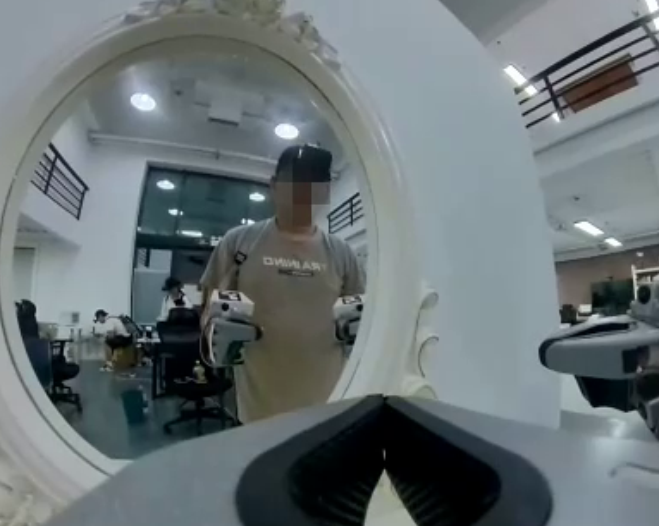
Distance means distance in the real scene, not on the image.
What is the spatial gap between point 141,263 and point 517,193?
446.5 centimetres

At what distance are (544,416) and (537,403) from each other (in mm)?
90

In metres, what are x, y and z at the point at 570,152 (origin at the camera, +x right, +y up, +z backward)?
(2.476, 1.238, -1.902)

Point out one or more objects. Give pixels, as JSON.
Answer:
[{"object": "mirror", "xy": [178, 265]}]

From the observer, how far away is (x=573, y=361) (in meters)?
0.14

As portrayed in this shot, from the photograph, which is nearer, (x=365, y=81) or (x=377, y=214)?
(x=377, y=214)

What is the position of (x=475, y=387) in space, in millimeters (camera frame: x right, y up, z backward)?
(280, -250, -425)

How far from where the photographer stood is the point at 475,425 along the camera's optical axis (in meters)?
0.07

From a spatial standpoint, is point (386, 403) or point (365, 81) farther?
point (365, 81)

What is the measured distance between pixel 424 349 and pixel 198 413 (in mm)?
2568

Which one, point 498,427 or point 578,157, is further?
point 578,157

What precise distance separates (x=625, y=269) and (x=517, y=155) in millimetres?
5663

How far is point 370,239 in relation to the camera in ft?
1.16

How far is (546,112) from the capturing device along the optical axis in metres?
2.22

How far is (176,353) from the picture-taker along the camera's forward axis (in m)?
2.40

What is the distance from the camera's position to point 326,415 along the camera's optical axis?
8.9 cm

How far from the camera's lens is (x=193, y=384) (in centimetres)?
221.7

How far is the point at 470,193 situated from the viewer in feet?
1.64
